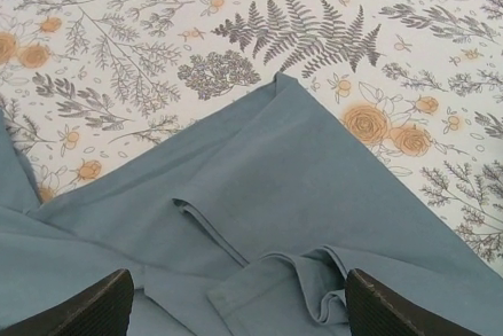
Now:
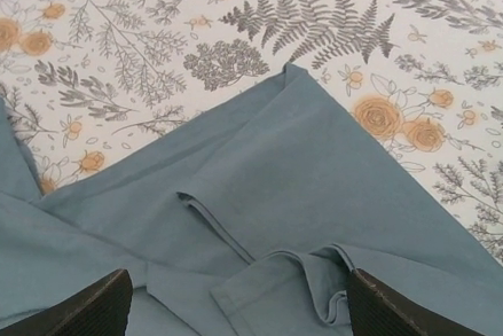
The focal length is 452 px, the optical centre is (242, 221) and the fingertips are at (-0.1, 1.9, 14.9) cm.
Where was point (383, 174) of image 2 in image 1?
[371, 179]
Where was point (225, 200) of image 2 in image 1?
[219, 205]
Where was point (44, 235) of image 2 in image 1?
[41, 243]
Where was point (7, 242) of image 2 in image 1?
[5, 251]
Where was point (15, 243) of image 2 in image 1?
[14, 251]
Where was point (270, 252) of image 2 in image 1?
[264, 255]
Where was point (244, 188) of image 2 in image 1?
[237, 193]
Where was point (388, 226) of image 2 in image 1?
[378, 228]
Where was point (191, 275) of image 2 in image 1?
[188, 278]
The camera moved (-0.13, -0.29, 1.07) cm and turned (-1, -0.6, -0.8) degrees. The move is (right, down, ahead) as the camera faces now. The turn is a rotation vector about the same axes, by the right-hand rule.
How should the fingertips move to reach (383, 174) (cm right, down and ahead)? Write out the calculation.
In image 1: (371, 179)
Lens distortion: small
Corrected for the turn = (371, 179) rotated by (1, 0.6, 0.8) degrees = (377, 173)
Shift in x = 377 - 383 = -6 px, too small to triangulate
Depth by eye ~ 35.2 cm
Right of the camera = (x - centre x) * depth / focal length = (383 - 242) * 35.2 / 452 = 11.0 cm
Down from the camera = (y - centre y) * depth / focal length = (174 - 221) * 35.2 / 452 = -3.7 cm
From the fingertips = (right, down, depth) - fingertips = (11.0, -3.7, 35.2) - (-0.1, 1.9, 14.9) = (11.1, -5.6, 20.3) cm
Between the fingers? no
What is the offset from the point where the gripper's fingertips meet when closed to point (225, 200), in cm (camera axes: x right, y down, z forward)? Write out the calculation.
In image 1: (219, 205)
Lens distortion: small
Corrected for the turn = (219, 205) rotated by (1, 0.6, 0.8) degrees = (224, 197)
Shift in y = 197 - 200 = -3 px, too small to triangulate
Depth by eye ~ 33.9 cm
Right of the camera = (x - centre x) * depth / focal length = (225 - 242) * 33.9 / 452 = -1.3 cm
Down from the camera = (y - centre y) * depth / focal length = (200 - 221) * 33.9 / 452 = -1.6 cm
From the fingertips = (right, down, depth) - fingertips = (-1.3, -1.6, 33.9) - (-0.1, 1.9, 14.9) = (-1.2, -3.5, 19.0) cm
Between the fingers? no
